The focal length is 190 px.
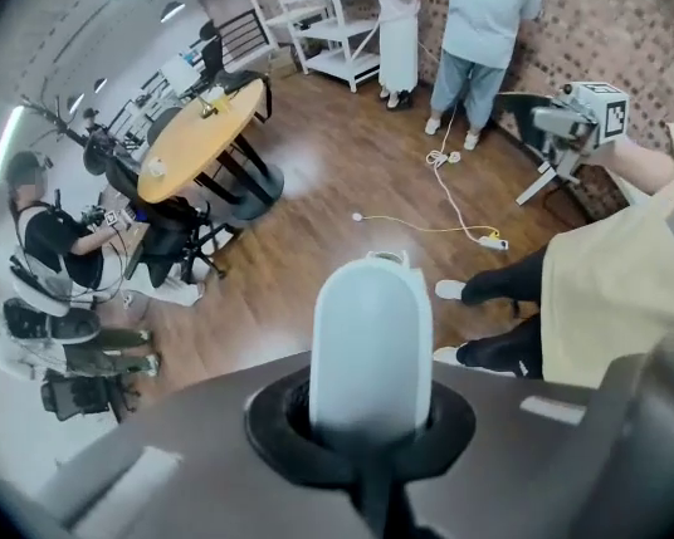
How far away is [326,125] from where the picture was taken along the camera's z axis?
4.832 feet

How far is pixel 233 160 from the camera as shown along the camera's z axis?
949 millimetres

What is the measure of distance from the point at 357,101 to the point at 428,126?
0.78 meters

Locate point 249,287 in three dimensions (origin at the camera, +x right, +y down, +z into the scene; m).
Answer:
(-0.624, 0.131, 1.312)

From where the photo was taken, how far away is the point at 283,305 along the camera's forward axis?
4.052ft

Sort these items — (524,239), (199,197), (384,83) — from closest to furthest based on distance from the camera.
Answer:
(524,239) < (384,83) < (199,197)

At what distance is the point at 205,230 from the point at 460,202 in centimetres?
208.5

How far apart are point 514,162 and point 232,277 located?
2.49 meters

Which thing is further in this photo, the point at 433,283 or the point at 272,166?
the point at 272,166

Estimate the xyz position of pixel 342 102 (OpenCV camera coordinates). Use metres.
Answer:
(0.029, -1.671, 1.503)

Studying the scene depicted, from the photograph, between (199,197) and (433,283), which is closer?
(433,283)

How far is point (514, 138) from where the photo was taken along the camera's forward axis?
3.429 feet

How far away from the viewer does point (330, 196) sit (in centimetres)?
131.8

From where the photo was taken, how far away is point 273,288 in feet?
4.18

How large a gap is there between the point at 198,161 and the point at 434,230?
4.439ft

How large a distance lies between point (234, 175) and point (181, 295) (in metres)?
1.00

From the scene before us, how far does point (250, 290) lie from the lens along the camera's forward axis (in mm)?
1305

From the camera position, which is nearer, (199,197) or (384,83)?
(384,83)

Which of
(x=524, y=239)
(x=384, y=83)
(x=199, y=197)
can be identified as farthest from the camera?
(x=199, y=197)

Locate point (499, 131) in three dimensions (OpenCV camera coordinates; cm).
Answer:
(149.4, -126.3, 112.7)

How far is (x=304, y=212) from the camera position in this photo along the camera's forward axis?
1.33 metres

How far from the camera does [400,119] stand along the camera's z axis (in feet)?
4.38

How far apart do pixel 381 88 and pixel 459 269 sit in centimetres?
196.6
